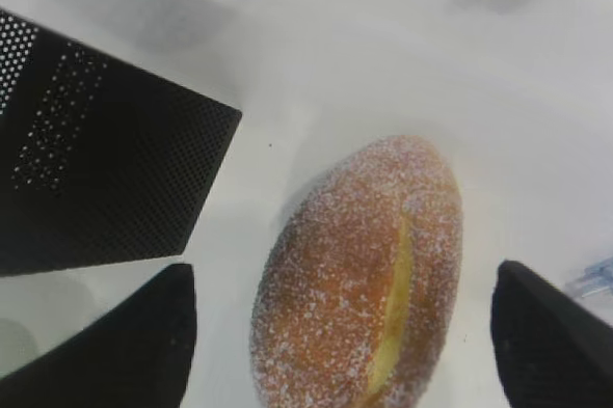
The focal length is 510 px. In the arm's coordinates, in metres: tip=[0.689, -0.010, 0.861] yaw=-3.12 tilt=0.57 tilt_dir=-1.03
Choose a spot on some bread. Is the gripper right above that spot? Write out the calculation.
Bread: pixel (357, 283)
Where the gripper would land: (370, 285)
Error right in the picture ≈ -0.003 m
Error up in the picture ≈ 0.000 m
Picture right, in the arm's axes = (cos(yaw), sin(yaw)) = (cos(-3.12), sin(-3.12)) = (-1.000, -0.022)
Picture up, in the arm's axes = (-sin(yaw), cos(yaw)) = (0.022, -1.000)
Move = error right × picture right + error up × picture up = -0.003 × (-1.000, -0.022) + 0.000 × (0.022, -1.000) = (0.003, 0.000) m
New position = tip + move = (0.689, -0.010) + (0.003, 0.000) = (0.692, -0.010) m
Distance to move = √(0.003² + 0.000²) = 0.003 m
Lined up (within 0.02 m)? 0.003 < 0.02, so yes
